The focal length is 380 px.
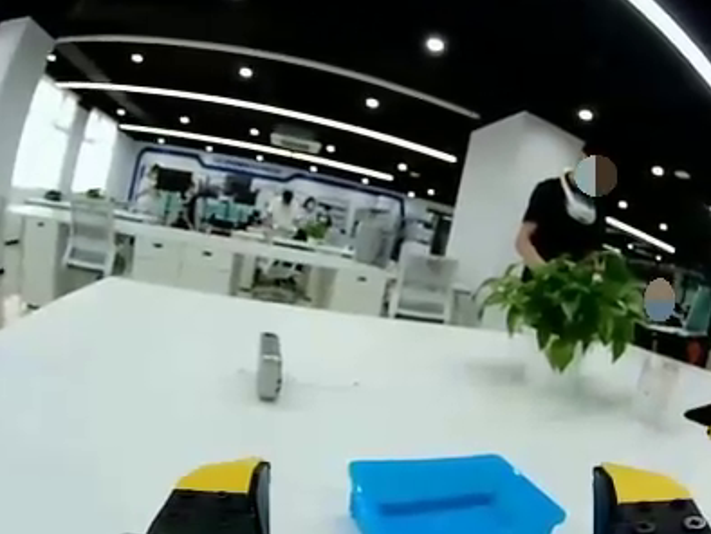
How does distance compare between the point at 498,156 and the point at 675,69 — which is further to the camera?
the point at 498,156

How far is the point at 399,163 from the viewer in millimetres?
5228

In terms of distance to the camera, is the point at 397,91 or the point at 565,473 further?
the point at 397,91

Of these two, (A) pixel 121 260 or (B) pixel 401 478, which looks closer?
(B) pixel 401 478

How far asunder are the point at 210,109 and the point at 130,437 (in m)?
5.98

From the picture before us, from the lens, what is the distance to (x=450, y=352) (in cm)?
95.4

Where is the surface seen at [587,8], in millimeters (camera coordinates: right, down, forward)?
(1321, -1671, 1645)

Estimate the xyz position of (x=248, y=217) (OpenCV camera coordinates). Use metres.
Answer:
(-1.583, -0.716, 5.395)

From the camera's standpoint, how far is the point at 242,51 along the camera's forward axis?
3.34 meters

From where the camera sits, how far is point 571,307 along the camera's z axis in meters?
0.64

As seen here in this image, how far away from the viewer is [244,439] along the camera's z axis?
39.9cm

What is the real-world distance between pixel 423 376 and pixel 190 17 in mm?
3667

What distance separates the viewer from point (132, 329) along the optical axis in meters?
0.65

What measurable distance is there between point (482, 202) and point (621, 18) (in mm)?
2235

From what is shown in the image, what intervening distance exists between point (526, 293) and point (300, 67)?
12.712 feet

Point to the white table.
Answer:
(74, 428)

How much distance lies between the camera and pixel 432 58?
302.0cm

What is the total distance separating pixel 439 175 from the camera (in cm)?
513.9

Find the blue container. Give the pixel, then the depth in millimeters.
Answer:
[452,513], 309 millimeters
